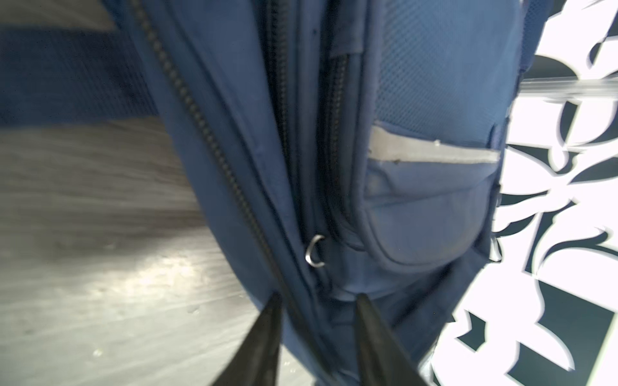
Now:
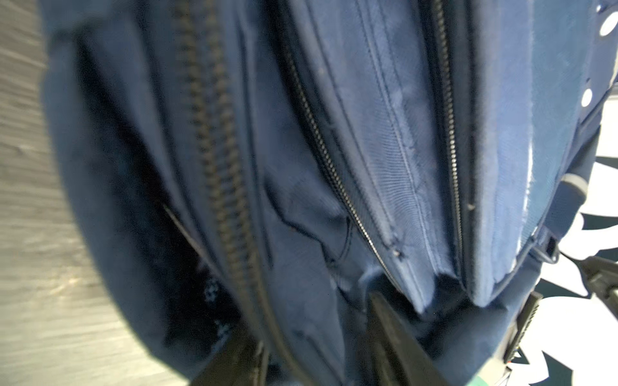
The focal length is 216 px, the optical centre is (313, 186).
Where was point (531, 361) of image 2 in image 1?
[457, 319]
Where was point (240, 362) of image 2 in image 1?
on the gripper
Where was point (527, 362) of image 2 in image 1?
[454, 320]
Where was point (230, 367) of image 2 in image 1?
on the gripper
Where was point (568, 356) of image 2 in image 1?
[482, 311]
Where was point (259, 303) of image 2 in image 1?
moved
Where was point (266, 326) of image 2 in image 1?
moved
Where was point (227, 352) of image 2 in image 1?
on the gripper
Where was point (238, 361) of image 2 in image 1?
on the gripper
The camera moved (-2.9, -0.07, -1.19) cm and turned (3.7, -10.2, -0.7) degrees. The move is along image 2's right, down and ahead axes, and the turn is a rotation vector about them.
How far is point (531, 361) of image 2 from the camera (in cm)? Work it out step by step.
Same point in image 1: (457, 319)
Lens distortion: small, but non-square pixels can throw off triangulation
Depth ≈ 57.3 cm
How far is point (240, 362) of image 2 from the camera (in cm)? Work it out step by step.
Same point in image 1: it moves with the camera, so can't triangulate
Depth ≈ 6.3 cm
